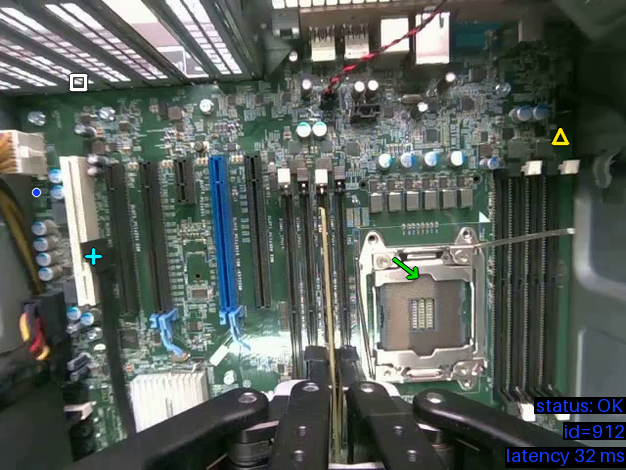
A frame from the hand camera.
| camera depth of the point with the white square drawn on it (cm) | 20.8 |
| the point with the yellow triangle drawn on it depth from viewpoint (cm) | 22.6 |
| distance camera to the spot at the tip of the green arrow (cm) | 23.3 |
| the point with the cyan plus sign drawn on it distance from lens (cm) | 21.4 |
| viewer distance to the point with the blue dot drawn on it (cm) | 23.2 |
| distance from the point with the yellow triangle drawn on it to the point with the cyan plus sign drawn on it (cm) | 27.9 |
